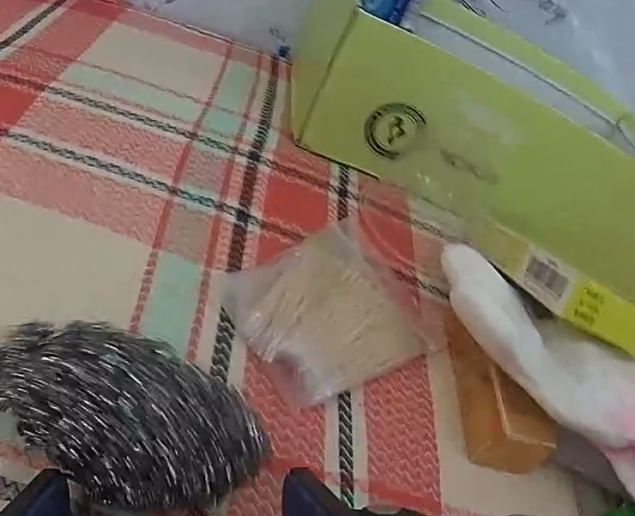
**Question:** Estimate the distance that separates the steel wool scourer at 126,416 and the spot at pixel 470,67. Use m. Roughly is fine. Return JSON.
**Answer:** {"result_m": 0.26}

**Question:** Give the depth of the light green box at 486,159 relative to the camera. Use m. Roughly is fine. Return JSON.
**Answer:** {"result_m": 0.36}

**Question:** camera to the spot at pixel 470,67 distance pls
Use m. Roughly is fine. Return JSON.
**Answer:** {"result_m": 0.32}

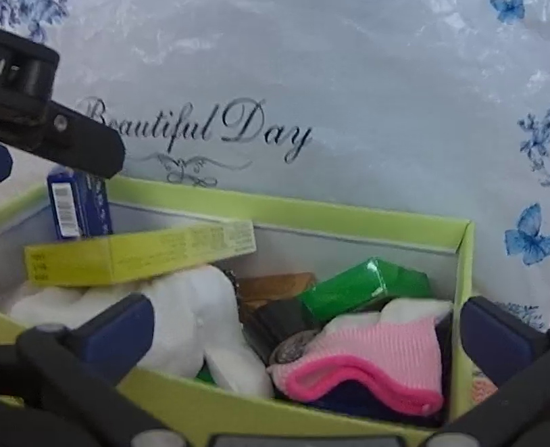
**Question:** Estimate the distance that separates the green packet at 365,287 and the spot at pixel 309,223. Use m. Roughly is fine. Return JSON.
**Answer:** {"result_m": 0.07}

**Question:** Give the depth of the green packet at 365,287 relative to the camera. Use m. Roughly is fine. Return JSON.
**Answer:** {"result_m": 0.24}

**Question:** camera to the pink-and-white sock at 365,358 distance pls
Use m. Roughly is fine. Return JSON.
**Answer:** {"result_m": 0.17}

